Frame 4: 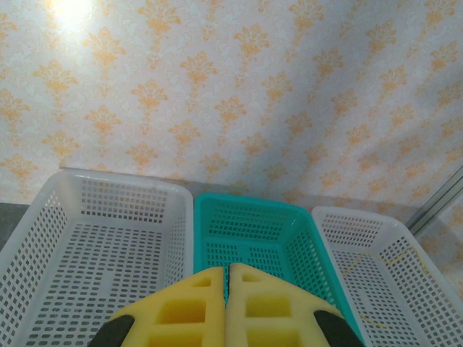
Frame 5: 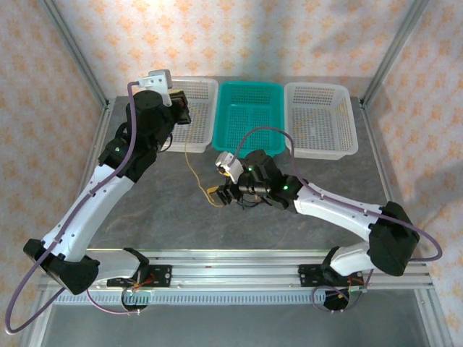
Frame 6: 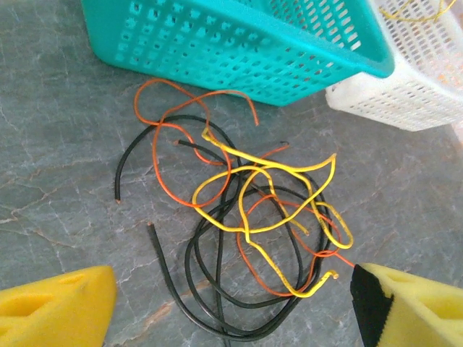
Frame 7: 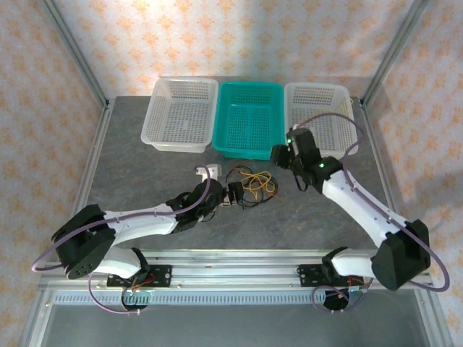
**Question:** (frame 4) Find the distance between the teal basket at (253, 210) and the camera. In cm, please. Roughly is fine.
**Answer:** 62 cm.

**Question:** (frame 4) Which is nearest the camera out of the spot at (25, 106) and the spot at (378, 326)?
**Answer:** The spot at (25, 106).

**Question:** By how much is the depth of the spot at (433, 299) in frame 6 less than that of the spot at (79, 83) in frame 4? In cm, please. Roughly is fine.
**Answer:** 38 cm.

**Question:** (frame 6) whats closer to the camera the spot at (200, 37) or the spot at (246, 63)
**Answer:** The spot at (200, 37).

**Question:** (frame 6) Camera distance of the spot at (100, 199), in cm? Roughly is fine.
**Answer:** 18 cm.

